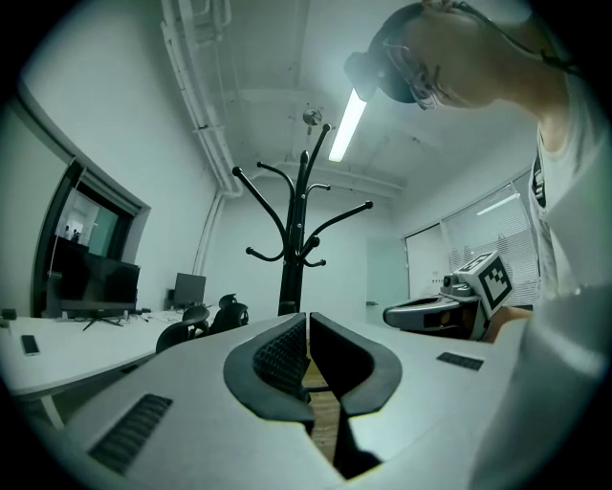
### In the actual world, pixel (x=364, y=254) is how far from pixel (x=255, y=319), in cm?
242.3 centimeters.

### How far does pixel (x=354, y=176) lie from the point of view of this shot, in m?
2.877 meters.

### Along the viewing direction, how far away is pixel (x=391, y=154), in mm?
2310 millimeters.

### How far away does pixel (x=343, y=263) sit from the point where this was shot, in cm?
273.9 centimeters.

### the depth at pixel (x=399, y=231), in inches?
119.8 inches.

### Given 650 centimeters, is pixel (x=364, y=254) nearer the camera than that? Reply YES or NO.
YES.

